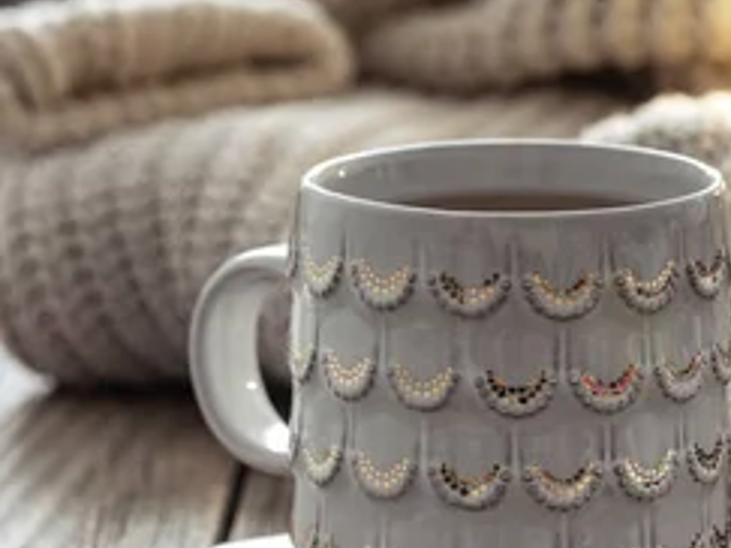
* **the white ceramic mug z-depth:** 0.707 m
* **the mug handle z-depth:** 0.776 m
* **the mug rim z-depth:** 0.759 m
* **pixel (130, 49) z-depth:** 0.949 m
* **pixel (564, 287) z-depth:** 0.707 m
